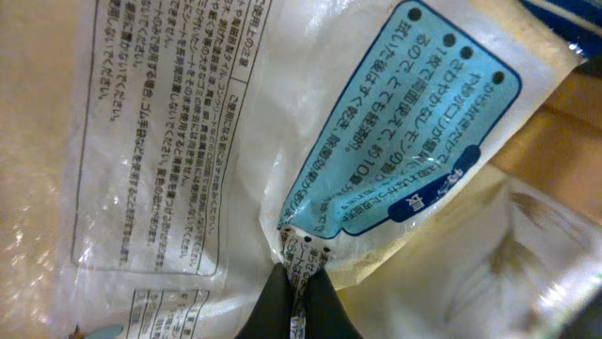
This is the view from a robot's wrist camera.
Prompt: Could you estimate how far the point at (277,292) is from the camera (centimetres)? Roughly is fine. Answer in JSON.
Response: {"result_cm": 7}

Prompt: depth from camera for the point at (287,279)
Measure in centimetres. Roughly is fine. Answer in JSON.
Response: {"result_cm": 8}

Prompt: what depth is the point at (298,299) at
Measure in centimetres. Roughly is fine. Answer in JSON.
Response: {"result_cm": 7}

